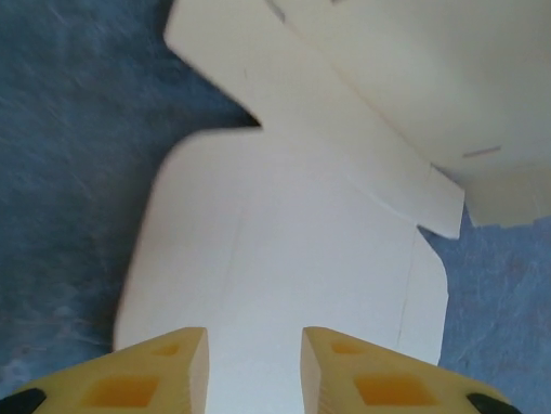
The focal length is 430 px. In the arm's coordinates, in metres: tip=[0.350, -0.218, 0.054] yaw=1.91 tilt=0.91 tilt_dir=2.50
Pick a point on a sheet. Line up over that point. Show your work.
Sheet: at (276, 243)
Going straight down, the gripper lands at: (147, 310)
Offset right in the image ≈ 0.055 m
Offset up in the image ≈ 0.015 m
Image right, in the arm's axes = (cos(yaw), sin(yaw)) = (cos(1.91), sin(1.91)) = (-0.333, 0.943)
Image up, in the arm's axes = (-sin(yaw), cos(yaw)) = (-0.943, -0.333)
Move = offset right × image right + offset up × image up = 0.055 × (-0.333, 0.943) + 0.015 × (-0.943, -0.333) = (-0.032, 0.047) m
Target = tip + move = (0.350, -0.218) + (-0.032, 0.047) = (0.318, -0.171) m
Length of the move = √((-0.032)² + 0.047²) = 0.057 m
Lined up to begin with (within 0.02 m)? 0.057 ≥ 0.02, so no
